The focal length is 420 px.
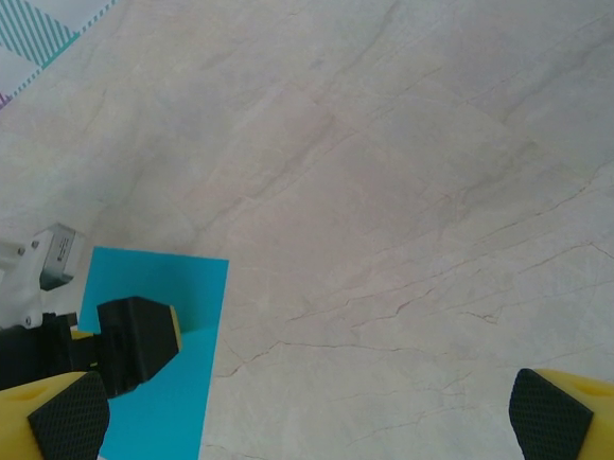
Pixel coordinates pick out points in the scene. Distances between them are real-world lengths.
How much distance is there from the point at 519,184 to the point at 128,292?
343mm

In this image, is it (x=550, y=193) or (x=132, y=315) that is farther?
(x=132, y=315)

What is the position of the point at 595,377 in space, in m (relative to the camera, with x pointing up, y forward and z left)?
(-0.074, 0.207, -0.144)

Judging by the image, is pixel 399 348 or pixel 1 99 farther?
pixel 1 99

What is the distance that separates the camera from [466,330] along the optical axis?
0.241m

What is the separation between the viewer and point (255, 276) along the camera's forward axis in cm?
32.5

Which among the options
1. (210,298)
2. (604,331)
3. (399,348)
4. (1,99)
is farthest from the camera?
(1,99)

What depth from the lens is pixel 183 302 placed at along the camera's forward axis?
1.170 feet

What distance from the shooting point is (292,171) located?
12.87 inches

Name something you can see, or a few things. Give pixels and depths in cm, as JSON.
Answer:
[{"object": "sheet", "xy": [163, 404], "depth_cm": 34.5}]

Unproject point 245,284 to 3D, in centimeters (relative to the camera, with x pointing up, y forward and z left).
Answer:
(-4.3, 32.8, 4.9)

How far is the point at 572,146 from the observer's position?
0.764ft

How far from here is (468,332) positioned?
0.240 m

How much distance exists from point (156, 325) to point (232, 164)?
5.79 inches

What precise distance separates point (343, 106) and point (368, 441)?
23.2 cm

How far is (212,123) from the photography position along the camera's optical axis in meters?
0.384

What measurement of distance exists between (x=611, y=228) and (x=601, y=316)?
4.6 centimetres

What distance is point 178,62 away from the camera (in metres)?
0.429
